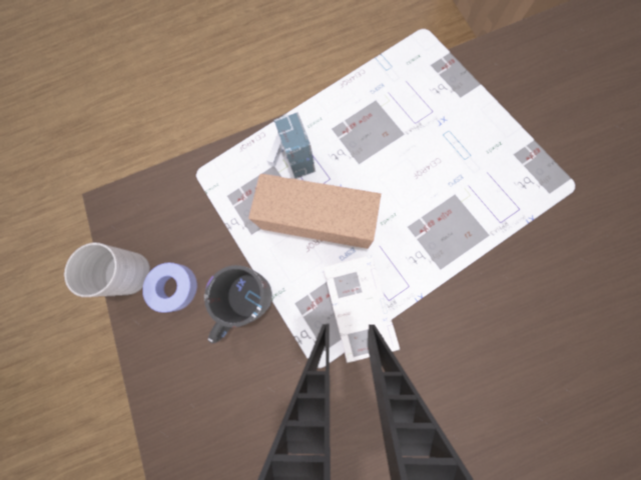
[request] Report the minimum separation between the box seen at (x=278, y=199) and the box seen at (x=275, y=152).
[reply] 1.6 inches
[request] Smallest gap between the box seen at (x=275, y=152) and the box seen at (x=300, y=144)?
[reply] 0.2 inches
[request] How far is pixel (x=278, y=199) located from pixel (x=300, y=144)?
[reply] 2.9 inches
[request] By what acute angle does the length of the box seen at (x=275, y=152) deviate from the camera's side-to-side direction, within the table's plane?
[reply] 72 deg
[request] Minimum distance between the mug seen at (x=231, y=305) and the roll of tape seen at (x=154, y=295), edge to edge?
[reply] 1.8 inches
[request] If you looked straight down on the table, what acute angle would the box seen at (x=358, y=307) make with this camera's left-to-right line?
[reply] 76 deg
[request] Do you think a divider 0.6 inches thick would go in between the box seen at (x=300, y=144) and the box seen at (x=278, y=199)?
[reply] Yes
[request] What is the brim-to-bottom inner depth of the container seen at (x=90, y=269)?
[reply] 2.3 inches
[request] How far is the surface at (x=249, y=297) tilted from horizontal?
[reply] 0 deg
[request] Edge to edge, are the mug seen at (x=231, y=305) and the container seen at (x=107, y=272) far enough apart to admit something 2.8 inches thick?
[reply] Yes
